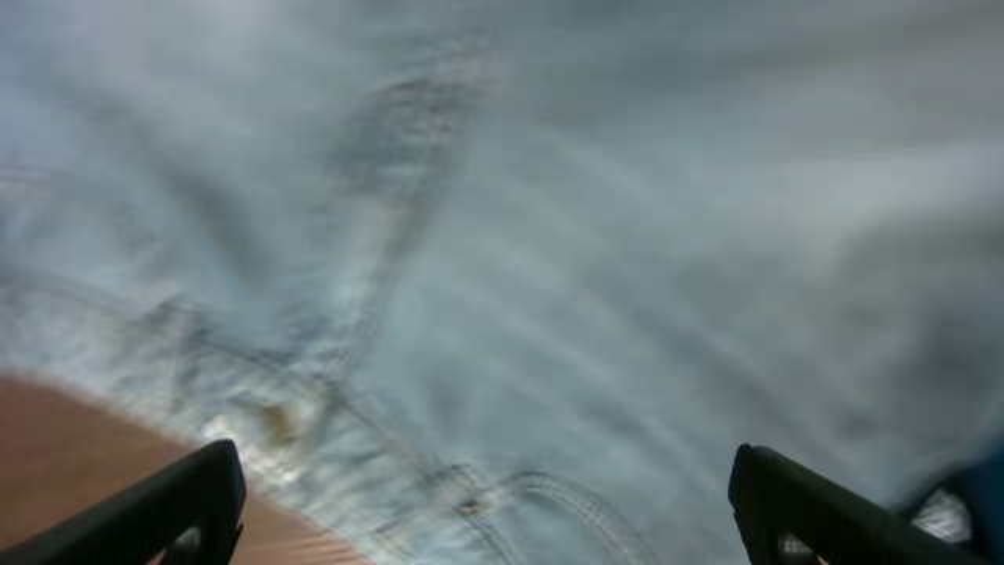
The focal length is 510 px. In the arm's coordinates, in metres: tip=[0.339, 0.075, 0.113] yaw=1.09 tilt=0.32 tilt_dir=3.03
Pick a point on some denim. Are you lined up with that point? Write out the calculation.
Denim: pixel (490, 250)
Spot straight below the gripper: (533, 323)
Offset right in the image ≈ -0.019 m
Offset up in the image ≈ 0.032 m
Image right, in the arm's axes = (cos(yaw), sin(yaw)) = (cos(1.09), sin(1.09)) = (0.462, 0.887)
Image up, in the arm's axes = (-sin(yaw), cos(yaw)) = (-0.887, 0.462)
Move = offset right × image right + offset up × image up = -0.019 × (0.462, 0.887) + 0.032 × (-0.887, 0.462) = (-0.037, -0.002) m
New position = tip + move = (0.339, 0.075) + (-0.037, -0.002) = (0.302, 0.073) m
Length of the move = √((-0.037)² + (-0.002)²) = 0.037 m
Lined up (within 0.02 m)? 0.037 ≥ 0.02, so no
